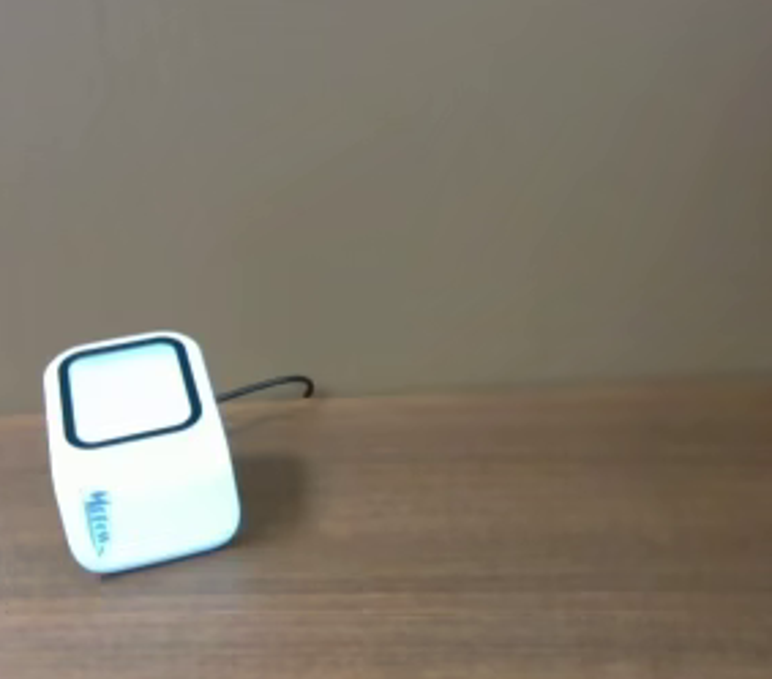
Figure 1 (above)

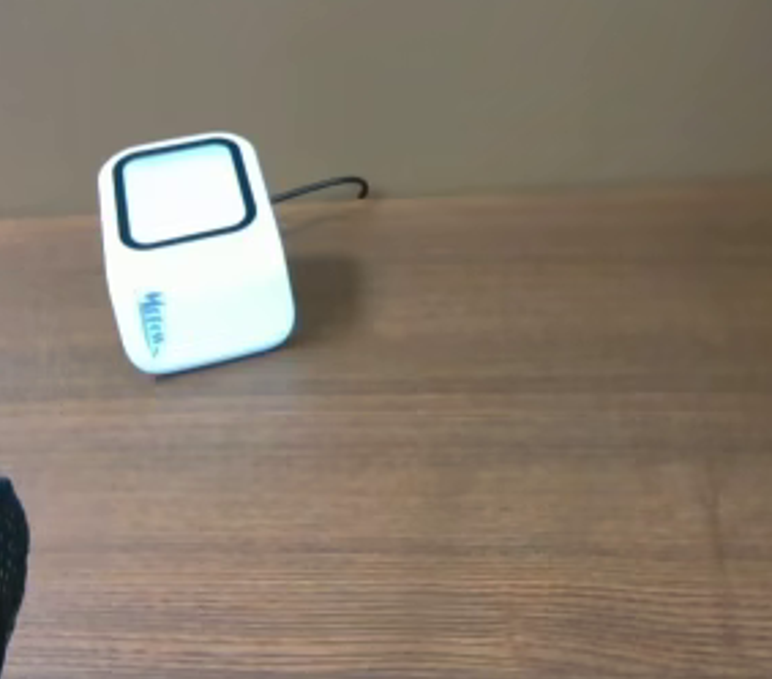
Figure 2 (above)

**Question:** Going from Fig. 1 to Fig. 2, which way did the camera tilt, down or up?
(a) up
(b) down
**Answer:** b

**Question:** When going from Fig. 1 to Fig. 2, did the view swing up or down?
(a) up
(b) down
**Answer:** b

